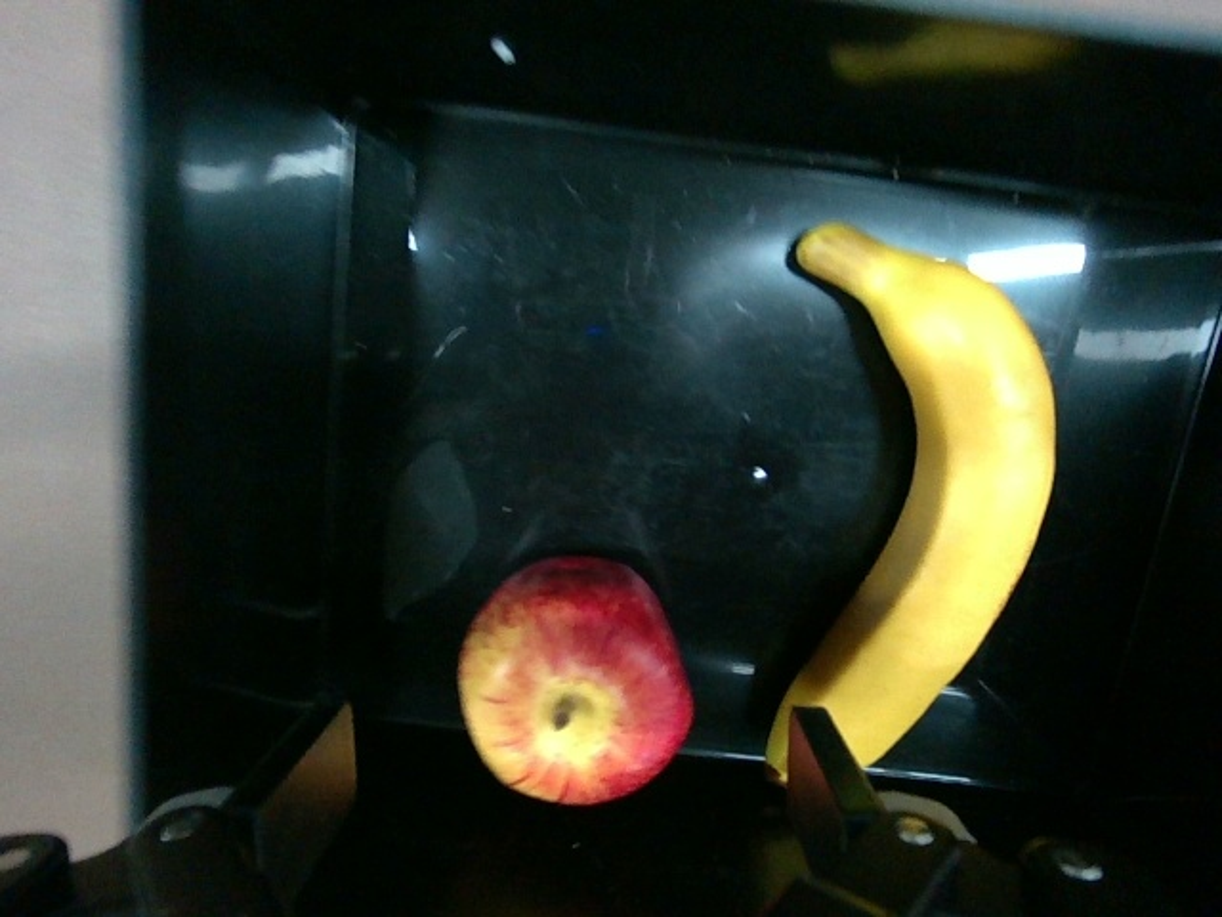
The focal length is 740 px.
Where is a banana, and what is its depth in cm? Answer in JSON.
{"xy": [936, 591], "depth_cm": 22.7}
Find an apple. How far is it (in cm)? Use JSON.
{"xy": [575, 696], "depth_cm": 20.7}
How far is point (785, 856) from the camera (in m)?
0.245
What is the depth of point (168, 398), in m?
0.166
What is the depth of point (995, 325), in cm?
21.7
